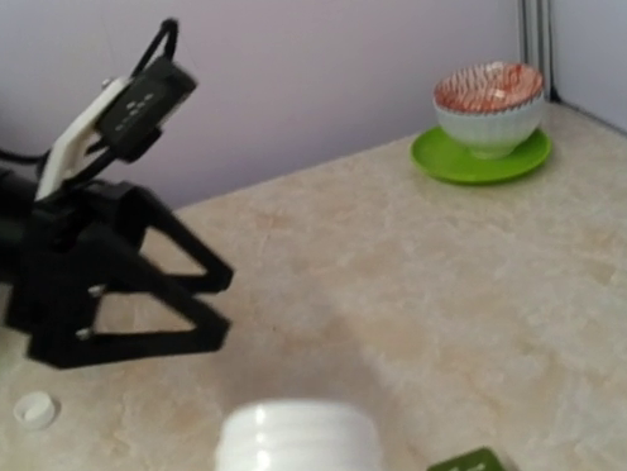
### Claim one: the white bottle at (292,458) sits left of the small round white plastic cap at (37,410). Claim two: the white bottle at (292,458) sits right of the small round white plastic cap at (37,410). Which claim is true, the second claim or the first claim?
The second claim

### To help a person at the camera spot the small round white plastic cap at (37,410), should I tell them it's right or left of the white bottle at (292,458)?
Left

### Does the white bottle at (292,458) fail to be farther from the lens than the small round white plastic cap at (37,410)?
Yes

